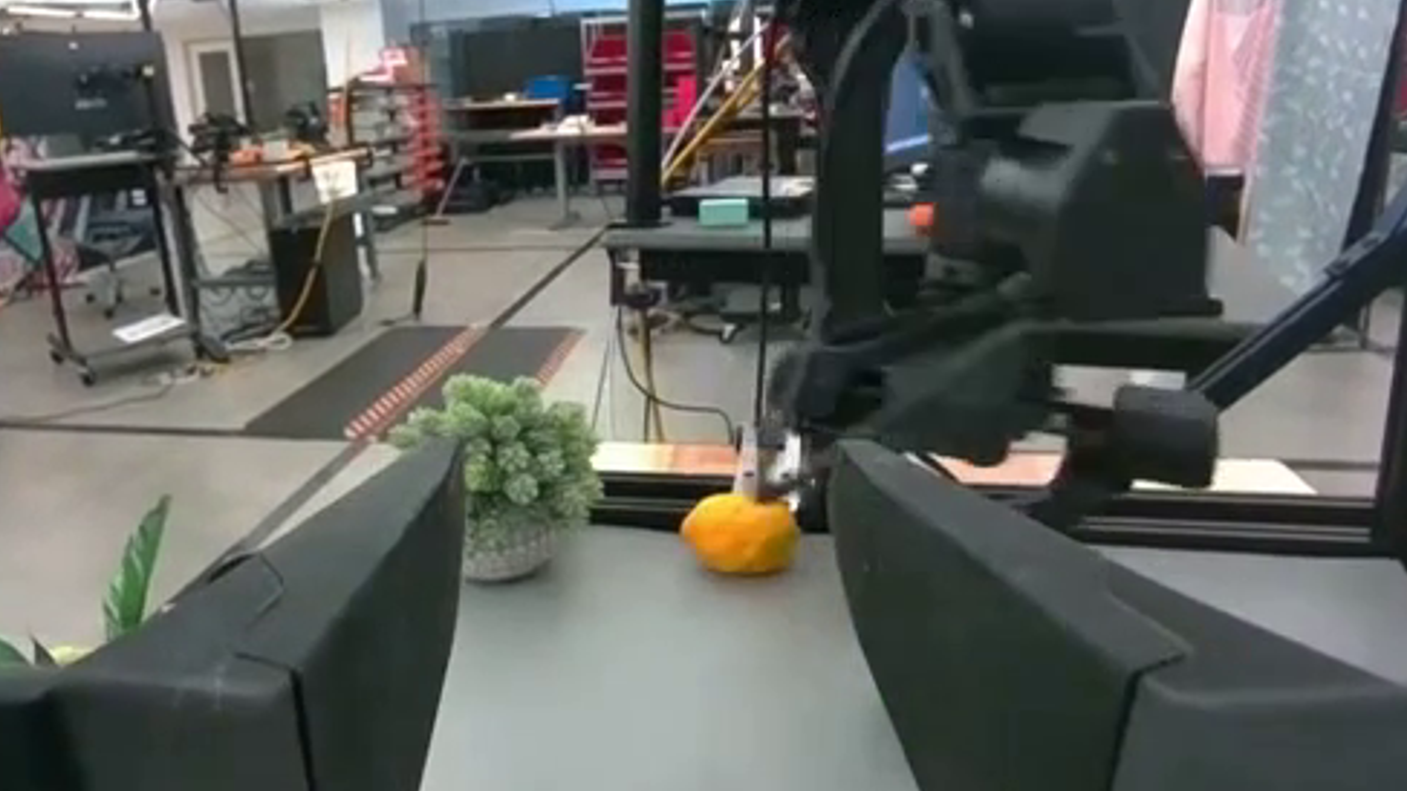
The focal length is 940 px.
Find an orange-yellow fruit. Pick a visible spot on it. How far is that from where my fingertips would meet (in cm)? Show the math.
Where the fingertips would meet: pixel (652, 478), depth ≈ 11.0 cm
Orange-yellow fruit: pixel (741, 532), depth ≈ 63.7 cm
Forward = object depth - fingertip depth = 63.7 - 11.0 = 52.7 cm
Right of the fingertips ≈ 10.9 cm
Down from the fingertips ≈ 12.9 cm
Distance = √(forward² + right² + down²) = √(52.7² + 10.9² + 12.9²) = 55.3 cm
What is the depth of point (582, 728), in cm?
50.5
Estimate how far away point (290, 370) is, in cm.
383.9
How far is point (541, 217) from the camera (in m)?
5.734
